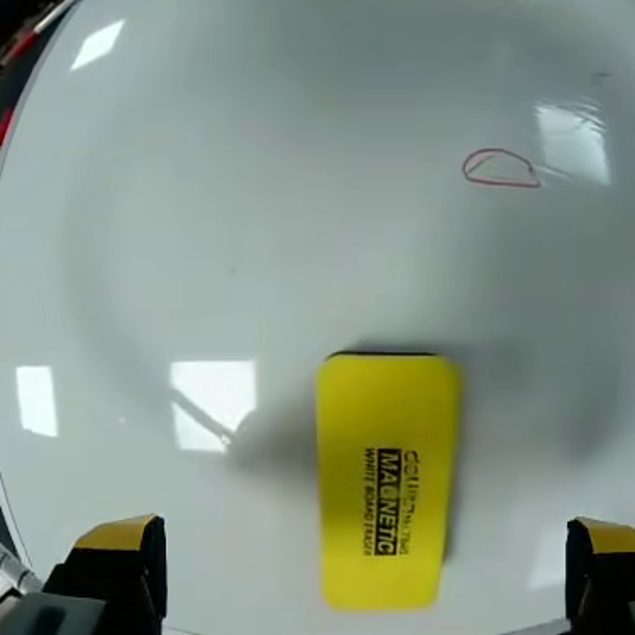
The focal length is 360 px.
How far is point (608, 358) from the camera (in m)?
0.15
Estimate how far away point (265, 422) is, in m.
0.15
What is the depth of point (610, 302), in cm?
14.4
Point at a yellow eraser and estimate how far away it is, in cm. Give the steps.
Pixel: (385, 405)
Opposite edges: (319, 481), (449, 481)
Span in the image = 449 - 319 = 130 px
Real span: about 4.8 cm
Distance from the camera = focal length * real span / span in the image = 360 * 4.8 / 130 = 13.3 cm
